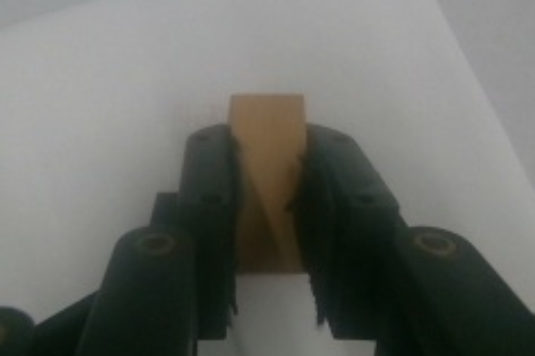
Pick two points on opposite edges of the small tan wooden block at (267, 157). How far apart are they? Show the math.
Physical size ≈ 3.4 cm
Edges: (267, 96), (267, 270)
Size in the image = 270 - 96 = 174 px
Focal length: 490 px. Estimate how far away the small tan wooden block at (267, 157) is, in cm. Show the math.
Depth = focal length × physical size / size in the image = 490 × 3.4 / 174 = 9.6 cm
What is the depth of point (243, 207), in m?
0.09
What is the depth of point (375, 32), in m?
0.13
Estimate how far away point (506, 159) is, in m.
0.12
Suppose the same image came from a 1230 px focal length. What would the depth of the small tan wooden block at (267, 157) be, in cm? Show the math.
Depth = focal length × physical size / size in the image = 1230 × 3.4 / 174 = 24.0 cm
